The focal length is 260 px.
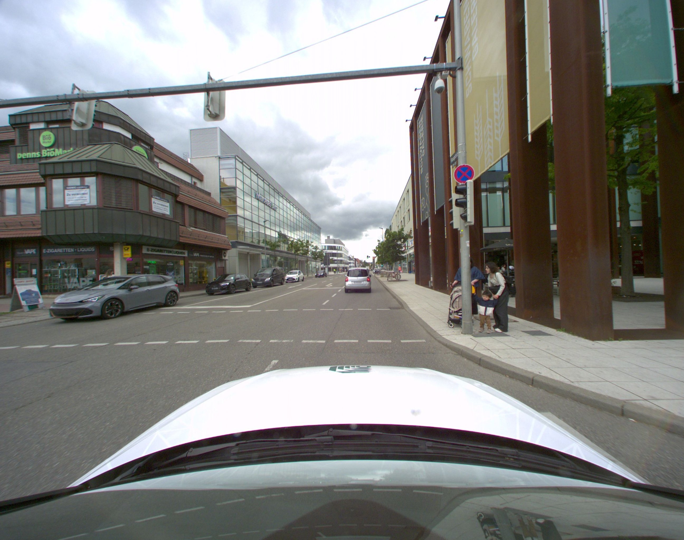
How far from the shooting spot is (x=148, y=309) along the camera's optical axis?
1075cm

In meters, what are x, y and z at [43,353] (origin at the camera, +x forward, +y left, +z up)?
(5.06, 6.00, -1.66)

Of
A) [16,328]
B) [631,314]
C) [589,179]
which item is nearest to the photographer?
[589,179]

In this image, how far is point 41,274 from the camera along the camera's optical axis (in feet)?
49.5

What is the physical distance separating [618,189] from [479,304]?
10529mm

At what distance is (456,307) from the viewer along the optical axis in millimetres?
6249

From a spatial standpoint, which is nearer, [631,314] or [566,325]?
[566,325]

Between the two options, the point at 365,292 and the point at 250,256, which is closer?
the point at 365,292

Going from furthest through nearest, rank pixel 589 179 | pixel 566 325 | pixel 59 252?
pixel 59 252 > pixel 566 325 > pixel 589 179

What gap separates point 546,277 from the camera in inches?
261

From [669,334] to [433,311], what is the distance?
470cm

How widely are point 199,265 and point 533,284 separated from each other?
2546cm

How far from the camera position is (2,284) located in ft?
50.3

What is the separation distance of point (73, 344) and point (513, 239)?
1110cm

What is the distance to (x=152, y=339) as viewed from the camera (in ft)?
19.2

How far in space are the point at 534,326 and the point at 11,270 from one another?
26165 mm

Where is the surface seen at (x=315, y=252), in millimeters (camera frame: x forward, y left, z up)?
(64218, 7947, 3916)

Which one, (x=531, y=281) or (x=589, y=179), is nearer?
(x=589, y=179)

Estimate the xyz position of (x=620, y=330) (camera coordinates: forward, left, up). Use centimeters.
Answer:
(513, -549, -123)

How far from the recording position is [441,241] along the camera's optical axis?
1505 centimetres

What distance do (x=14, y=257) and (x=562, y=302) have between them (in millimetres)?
26340

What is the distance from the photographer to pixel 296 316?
8.00m

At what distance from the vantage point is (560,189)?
5.30 meters
